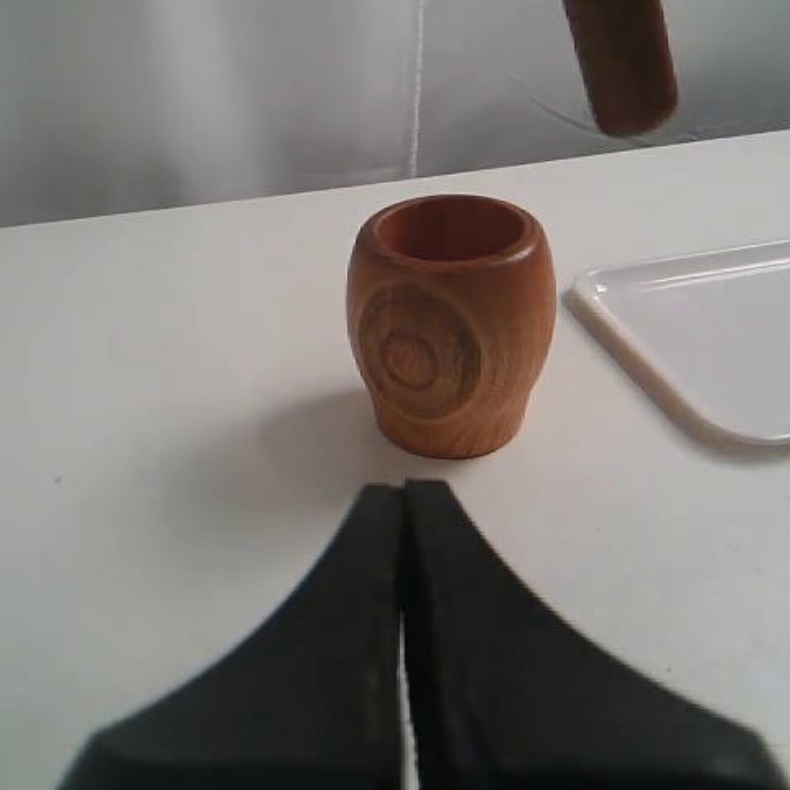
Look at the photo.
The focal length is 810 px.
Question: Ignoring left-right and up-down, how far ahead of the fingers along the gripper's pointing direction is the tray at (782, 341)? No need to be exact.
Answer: 31 centimetres

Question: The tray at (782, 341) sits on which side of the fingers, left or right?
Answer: right

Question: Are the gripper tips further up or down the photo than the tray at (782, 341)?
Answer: down

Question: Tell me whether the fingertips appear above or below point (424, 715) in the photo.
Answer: above

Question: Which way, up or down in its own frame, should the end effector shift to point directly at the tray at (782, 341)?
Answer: down

